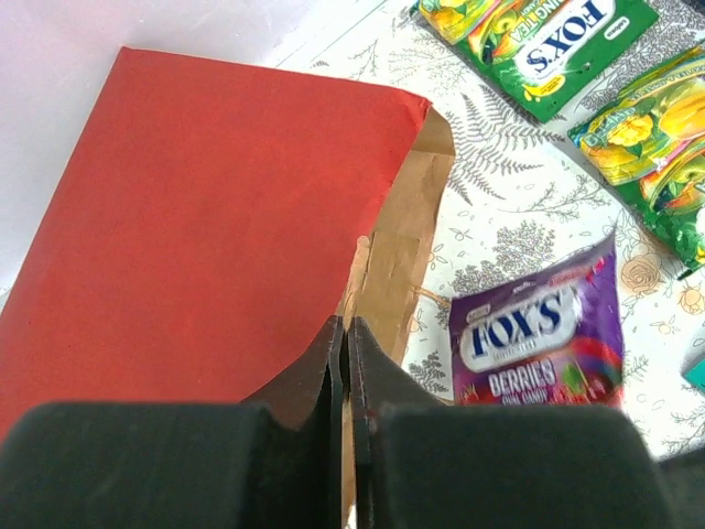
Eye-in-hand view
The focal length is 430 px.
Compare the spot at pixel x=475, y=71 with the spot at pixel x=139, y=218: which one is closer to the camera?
the spot at pixel x=139, y=218
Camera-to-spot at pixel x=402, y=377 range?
approximately 0.091 meters
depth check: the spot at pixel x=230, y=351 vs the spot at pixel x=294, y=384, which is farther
the spot at pixel x=230, y=351
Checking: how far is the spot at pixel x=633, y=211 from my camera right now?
approximately 0.342 meters
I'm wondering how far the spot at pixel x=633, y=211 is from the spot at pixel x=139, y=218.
approximately 0.375 meters
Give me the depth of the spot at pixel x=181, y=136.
approximately 0.295 meters
